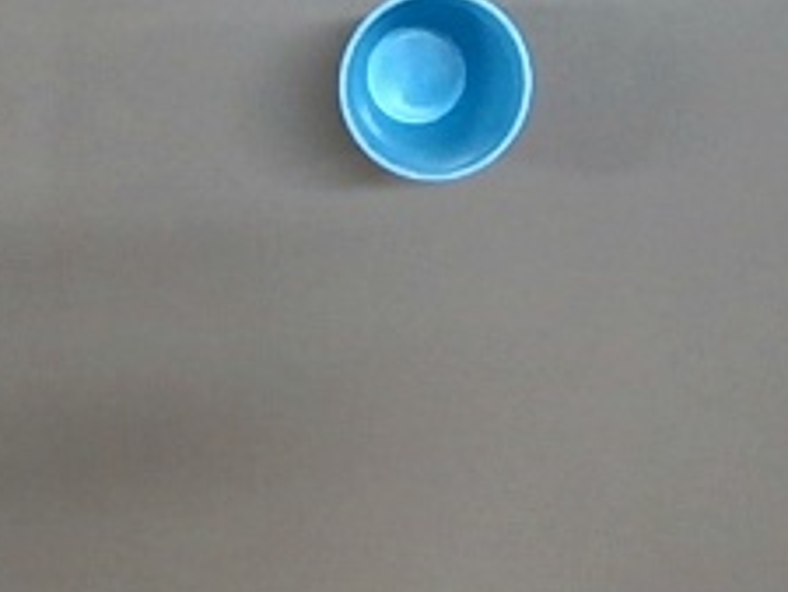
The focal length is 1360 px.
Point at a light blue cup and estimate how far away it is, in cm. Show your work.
Pixel: (436, 71)
Edge pixels: (341, 84), (530, 84)
Apparent size = 530 − 341 = 189 px
Real size ≈ 9.0 cm
Depth = focal length × real size ÷ apparent size = 1360 × 9.0 ÷ 189 = 64.8 cm
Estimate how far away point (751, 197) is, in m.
0.667
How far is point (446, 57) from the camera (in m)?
0.647
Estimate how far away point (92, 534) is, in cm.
70.3
